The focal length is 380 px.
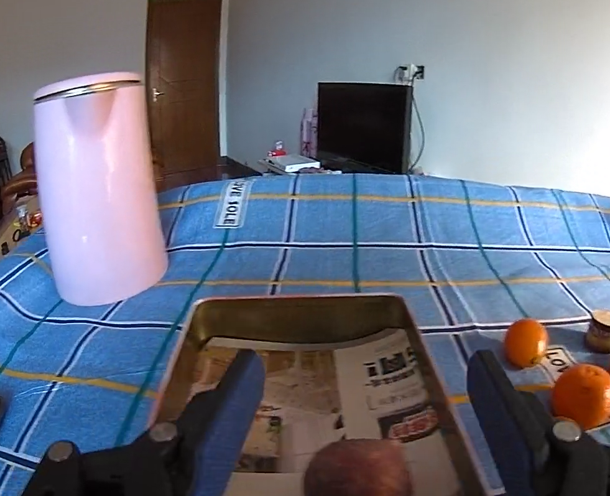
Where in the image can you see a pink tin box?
(365, 410)

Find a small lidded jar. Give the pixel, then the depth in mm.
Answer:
[604,330], 235 mm

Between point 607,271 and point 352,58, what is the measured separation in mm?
2077

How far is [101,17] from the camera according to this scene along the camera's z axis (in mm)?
3065

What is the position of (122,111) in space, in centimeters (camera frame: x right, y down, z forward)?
(-17.1, -12.3, 30.5)

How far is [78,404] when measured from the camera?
0.699 ft

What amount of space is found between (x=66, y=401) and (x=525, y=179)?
1552 millimetres

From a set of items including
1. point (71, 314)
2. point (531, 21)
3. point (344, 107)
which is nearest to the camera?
point (71, 314)

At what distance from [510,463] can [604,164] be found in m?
1.395

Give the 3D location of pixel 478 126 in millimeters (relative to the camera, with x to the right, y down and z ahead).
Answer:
(725, -531, 1444)

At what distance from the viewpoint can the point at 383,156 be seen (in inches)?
69.64

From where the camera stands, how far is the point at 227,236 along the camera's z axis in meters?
0.455

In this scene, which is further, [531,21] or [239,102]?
[239,102]

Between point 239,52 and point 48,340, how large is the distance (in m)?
4.004

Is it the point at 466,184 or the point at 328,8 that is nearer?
the point at 466,184

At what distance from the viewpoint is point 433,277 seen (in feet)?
1.223

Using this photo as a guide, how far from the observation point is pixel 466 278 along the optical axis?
368 millimetres

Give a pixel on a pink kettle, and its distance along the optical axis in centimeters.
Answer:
(96, 188), 30.9 centimeters

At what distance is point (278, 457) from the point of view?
18.9 cm

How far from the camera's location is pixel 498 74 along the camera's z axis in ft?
4.238

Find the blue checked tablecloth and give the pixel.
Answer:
[351,244]
